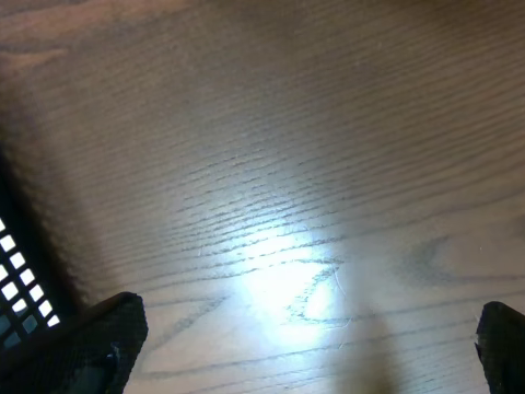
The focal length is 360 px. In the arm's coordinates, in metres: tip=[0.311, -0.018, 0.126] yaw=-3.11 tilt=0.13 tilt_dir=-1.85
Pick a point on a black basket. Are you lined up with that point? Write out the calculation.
Black basket: pixel (16, 294)
Where the gripper would land: (301, 184)
Gap right in the image ≈ -0.172 m
Gap up in the image ≈ -0.060 m
Image right, in the arm's axes = (cos(yaw), sin(yaw)) = (cos(-3.11), sin(-3.11)) = (-1.000, -0.032)
Image up, in the arm's axes = (-sin(yaw), cos(yaw)) = (0.032, -1.000)
Move = gap right * image right + gap up * image up = -0.172 * (-1.000, -0.032) + (-0.060) * (0.032, -1.000) = (0.170, 0.066) m
New position = tip + move = (0.311, -0.018) + (0.170, 0.066) = (0.481, 0.048) m
Length of the move = sqrt(0.170^2 + 0.066^2) = 0.182 m
Lined up (within 0.02 m)? 0.182 >= 0.02, so no
